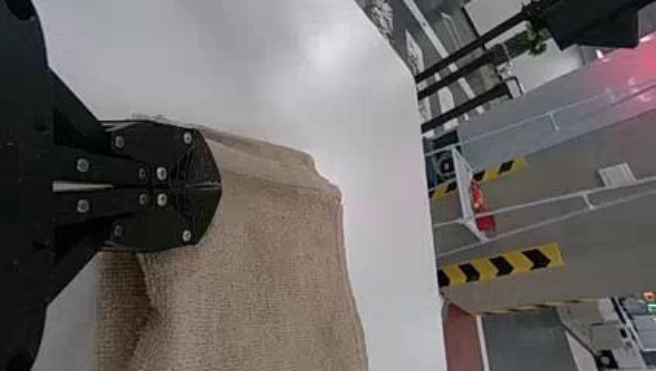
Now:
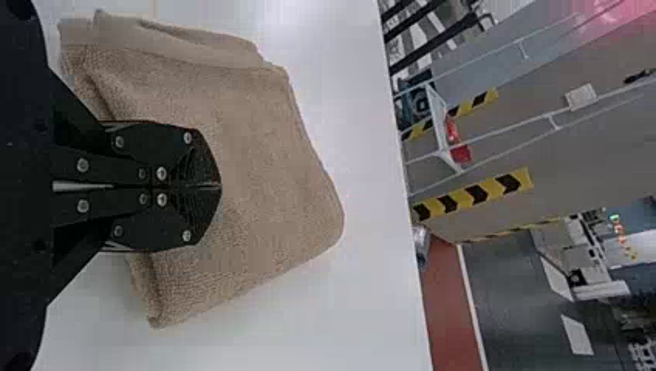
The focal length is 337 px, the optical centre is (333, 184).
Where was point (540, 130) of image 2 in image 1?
[573, 208]
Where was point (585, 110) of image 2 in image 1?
[622, 191]
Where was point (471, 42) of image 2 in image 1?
[498, 109]
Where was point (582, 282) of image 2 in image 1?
[613, 365]
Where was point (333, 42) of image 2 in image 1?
[372, 133]
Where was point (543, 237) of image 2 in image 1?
[569, 310]
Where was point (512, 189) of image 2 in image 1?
[541, 265]
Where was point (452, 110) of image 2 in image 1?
[478, 174]
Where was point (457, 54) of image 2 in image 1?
[484, 120]
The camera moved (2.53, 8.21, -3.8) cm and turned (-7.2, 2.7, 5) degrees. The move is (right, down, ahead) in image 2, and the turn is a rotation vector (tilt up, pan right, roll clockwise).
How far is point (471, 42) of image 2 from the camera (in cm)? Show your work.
In image 1: (498, 109)
Lens distortion: small
Corrected for the turn = (498, 109) rotated by (7.2, -2.7, -5) degrees = (476, 51)
Shift in y = 51 − 42 = 9 px, too small to triangulate
Estimated depth ≈ 247.3 cm
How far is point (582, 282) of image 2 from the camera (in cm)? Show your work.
In image 1: (613, 365)
Lens distortion: small
Corrected for the turn = (613, 365) rotated by (7.2, -2.7, -5) degrees = (585, 287)
Shift in y = 287 − 282 = 5 px, too small to triangulate
Estimated depth ≈ 709.0 cm
